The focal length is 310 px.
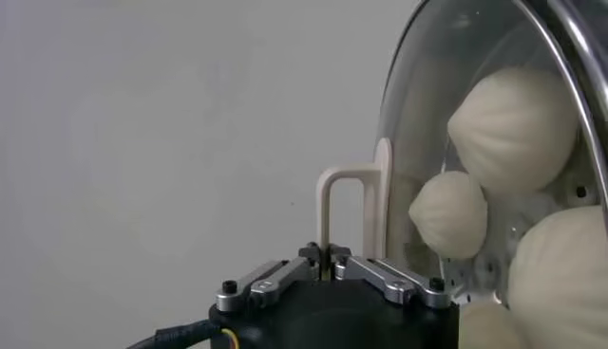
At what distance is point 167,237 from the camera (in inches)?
22.49

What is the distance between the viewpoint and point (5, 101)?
0.569 m

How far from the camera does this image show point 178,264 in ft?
1.891

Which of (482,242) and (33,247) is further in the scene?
(33,247)

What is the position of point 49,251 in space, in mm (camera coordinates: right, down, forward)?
(-500, 145, 600)

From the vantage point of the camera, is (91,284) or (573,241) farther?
(91,284)

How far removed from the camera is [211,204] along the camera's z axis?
1.818 ft

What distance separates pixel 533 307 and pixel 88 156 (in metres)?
0.667

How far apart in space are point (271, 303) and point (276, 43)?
446 millimetres

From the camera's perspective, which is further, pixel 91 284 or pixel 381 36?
pixel 91 284

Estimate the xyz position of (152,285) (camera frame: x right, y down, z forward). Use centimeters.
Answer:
(-29.3, 20.5, 58.6)

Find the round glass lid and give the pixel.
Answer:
(474,86)

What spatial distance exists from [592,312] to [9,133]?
0.815 metres

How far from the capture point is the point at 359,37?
496mm

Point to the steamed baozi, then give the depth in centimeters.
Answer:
(513, 128), 16.7 centimeters

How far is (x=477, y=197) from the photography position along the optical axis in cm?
24.3

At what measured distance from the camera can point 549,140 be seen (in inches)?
6.42

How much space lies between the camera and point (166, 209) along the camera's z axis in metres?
0.564

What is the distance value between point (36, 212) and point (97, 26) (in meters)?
0.370
